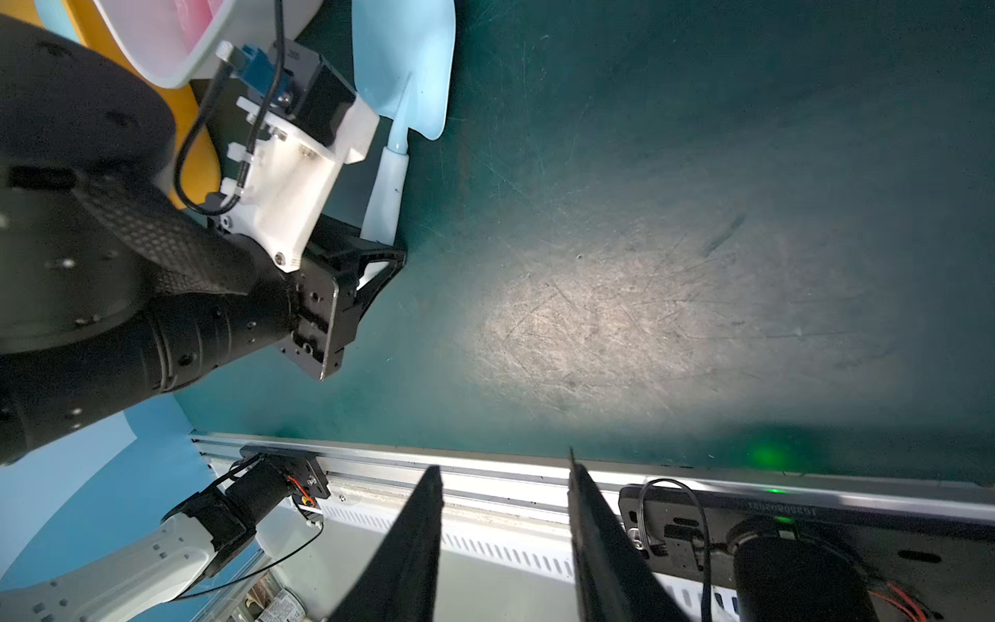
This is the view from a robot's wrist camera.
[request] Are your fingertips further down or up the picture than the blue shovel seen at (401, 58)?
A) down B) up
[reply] A
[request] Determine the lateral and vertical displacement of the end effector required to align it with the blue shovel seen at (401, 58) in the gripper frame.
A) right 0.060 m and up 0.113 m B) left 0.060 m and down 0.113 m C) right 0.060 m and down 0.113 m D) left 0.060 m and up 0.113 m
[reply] D
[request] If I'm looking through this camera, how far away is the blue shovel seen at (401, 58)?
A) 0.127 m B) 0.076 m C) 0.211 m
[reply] C
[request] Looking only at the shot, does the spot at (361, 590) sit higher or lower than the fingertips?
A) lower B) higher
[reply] A
